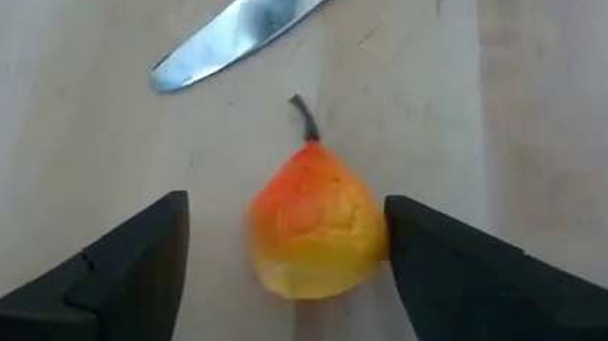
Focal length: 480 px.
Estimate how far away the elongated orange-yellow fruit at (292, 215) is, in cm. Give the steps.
Real size ≈ 2.5 cm
Endpoints: (252, 246), (350, 172)
Size in pixels = √((350 - 252)² + (246 - 172)²) = 123 px
Distance from the camera = focal length × real size / size in pixels = 480 × 2.5 / 123 = 9.8 cm
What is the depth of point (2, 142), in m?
0.131
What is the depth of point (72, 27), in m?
0.145
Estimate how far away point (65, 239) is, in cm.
12.0
